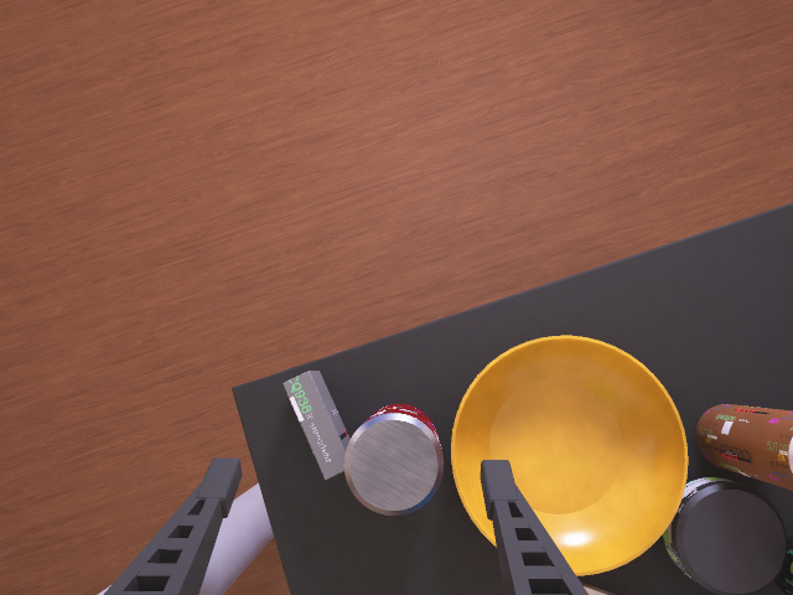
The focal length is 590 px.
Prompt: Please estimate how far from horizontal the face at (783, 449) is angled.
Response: Roughly 88°

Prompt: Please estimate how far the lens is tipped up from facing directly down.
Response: Roughly 7°

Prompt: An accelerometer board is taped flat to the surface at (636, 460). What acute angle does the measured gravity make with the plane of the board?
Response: Roughly 59°

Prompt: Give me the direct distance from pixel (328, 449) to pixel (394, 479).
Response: Roughly 9.1 cm

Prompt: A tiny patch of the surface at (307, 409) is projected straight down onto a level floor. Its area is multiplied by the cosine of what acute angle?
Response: Roughly 0°

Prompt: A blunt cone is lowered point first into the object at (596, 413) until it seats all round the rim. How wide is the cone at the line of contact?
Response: Roughly 17.6 cm

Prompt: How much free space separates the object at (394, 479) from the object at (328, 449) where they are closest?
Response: Roughly 0.4 cm

